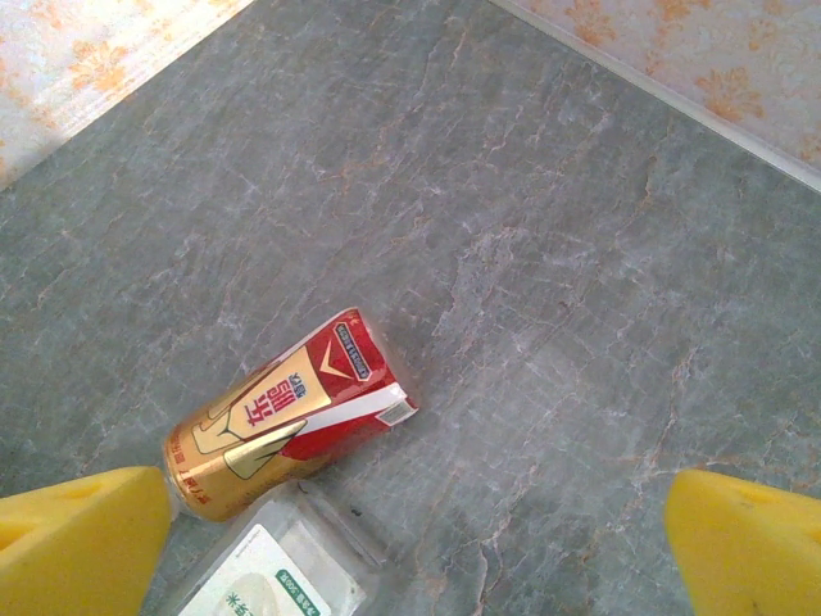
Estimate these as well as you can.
<question>From the camera's perspective, if the gripper moves sideways to knock the white label at (258, 583) aside, is the gripper side closest to the white label at (258, 583) its left or right?</question>
<answer>left</answer>
<question>Measuring x from the photo's centre, increasing to the left, is the white label at (258, 583)'s horizontal error positive or negative?</question>
<answer>positive</answer>
